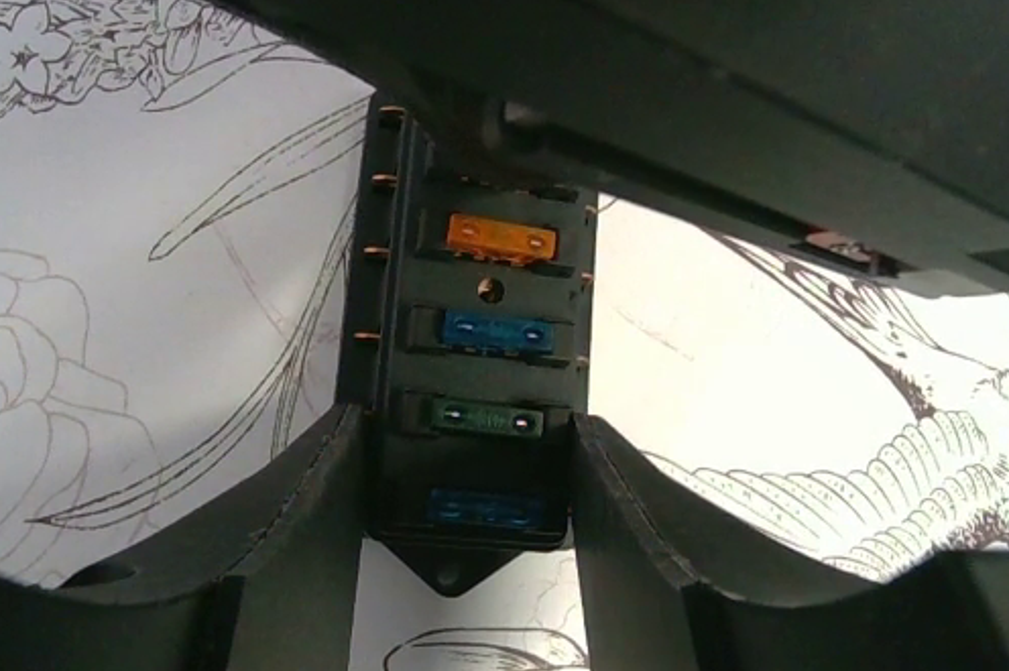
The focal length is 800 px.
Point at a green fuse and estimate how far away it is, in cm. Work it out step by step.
Pixel: (452, 415)
Opposite edges: (432, 413), (541, 425)
Size in the image = √((541 − 432)² + (425 − 413)²) = 110 px
Physical size ≈ 1.9 cm
Distance from the camera = focal length × physical size ÷ size in the image = 800 × 1.9 ÷ 110 = 13.8 cm
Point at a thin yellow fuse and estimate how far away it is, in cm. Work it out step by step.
Pixel: (475, 236)
Opposite edges: (449, 232), (555, 251)
Size in the image = √((555 − 449)² + (251 − 232)²) = 108 px
Physical size ≈ 2.0 cm
Distance from the camera = focal length × physical size ÷ size in the image = 800 × 2.0 ÷ 108 = 14.8 cm
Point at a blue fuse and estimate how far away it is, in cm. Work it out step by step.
Pixel: (489, 334)
Opposite edges: (442, 328), (551, 340)
Size in the image = √((551 − 442)² + (340 − 328)²) = 110 px
Physical size ≈ 2.0 cm
Distance from the camera = focal length × physical size ÷ size in the image = 800 × 2.0 ÷ 110 = 14.5 cm
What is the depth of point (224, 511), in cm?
9.5
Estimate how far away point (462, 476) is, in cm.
13.7
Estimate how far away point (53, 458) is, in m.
0.153
